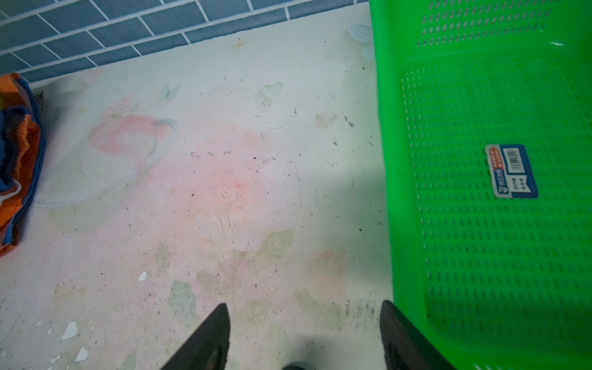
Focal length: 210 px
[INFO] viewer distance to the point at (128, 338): 22.8cm.
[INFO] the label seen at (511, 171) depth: 20.5cm.
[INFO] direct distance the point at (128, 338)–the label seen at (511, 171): 43.3cm.
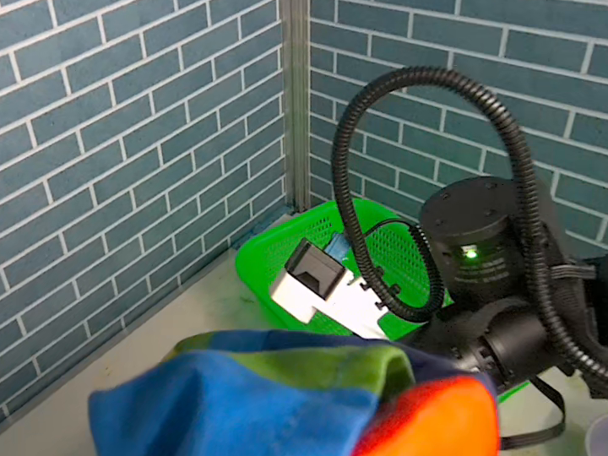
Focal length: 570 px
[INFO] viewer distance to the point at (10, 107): 59.9cm.
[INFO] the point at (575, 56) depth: 75.4cm.
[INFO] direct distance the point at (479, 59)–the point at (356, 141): 25.6cm.
